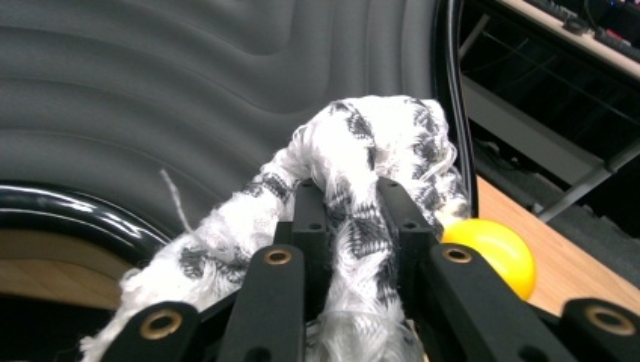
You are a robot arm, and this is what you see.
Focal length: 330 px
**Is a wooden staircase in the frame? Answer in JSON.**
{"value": false}

**How far into the scene is point (516, 311), counting from the camera in centimetres? Answer in JSON.**
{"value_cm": 5.4}

**how far is point (346, 331) from point (566, 124) in real life
Use centimetres. Answer in JSON.**
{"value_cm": 180.5}

**quick check: point (616, 296) or the cloth located at (363, 151) closer to cam? Answer in JSON.**
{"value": "cloth located at (363, 151)"}

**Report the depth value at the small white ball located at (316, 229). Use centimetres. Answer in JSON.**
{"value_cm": null}

